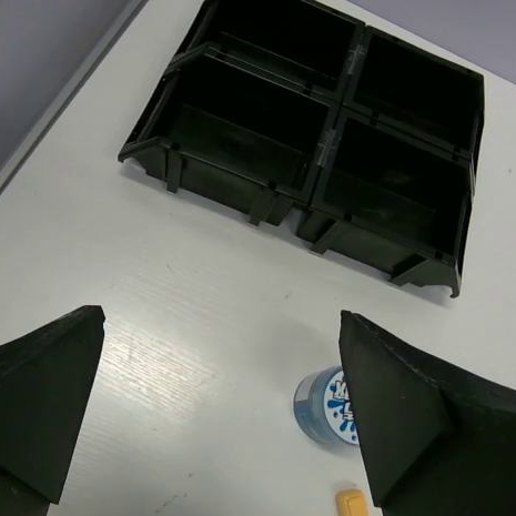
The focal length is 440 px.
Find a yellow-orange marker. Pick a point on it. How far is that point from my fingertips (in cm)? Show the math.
Where the fingertips would meet: at (218, 319), depth ≈ 14.9 cm
Yellow-orange marker: at (351, 499), depth ≈ 36.4 cm
Forward = object depth - fingertip depth = 36.4 - 14.9 = 21.5 cm
Right of the fingertips ≈ 10.3 cm
Down from the fingertips ≈ 17.6 cm
Straight-line distance = √(forward² + right² + down²) = √(21.5² + 10.3² + 17.6²) = 29.6 cm
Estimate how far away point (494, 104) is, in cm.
56.9
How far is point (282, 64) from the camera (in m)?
0.522
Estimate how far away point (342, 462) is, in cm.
38.6
